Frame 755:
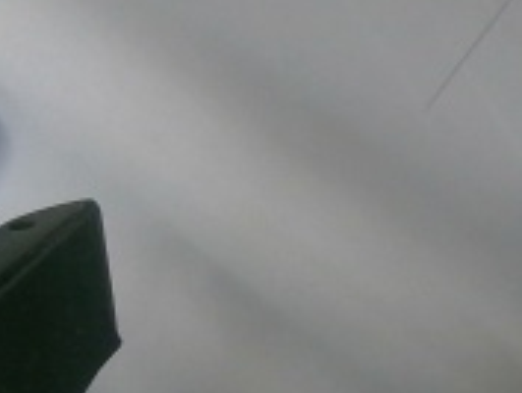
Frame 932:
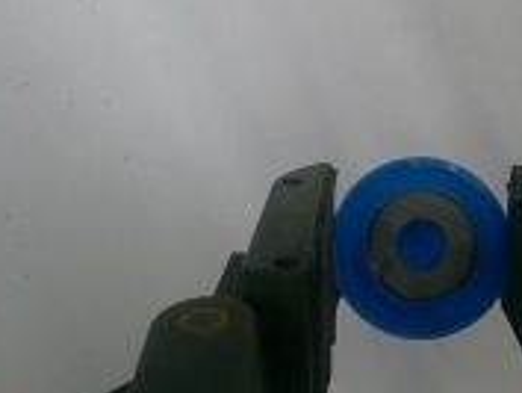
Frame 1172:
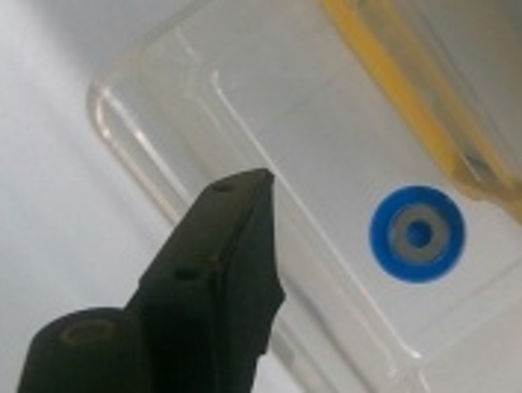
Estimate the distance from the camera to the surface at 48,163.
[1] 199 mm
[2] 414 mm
2
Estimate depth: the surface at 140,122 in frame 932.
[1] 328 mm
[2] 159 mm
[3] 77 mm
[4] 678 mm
2
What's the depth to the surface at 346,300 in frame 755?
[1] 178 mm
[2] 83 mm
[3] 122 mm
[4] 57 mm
3
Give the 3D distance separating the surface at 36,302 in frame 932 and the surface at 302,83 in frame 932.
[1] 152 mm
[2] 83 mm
2
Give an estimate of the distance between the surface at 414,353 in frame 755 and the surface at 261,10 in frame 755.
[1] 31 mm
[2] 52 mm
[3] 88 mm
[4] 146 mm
3
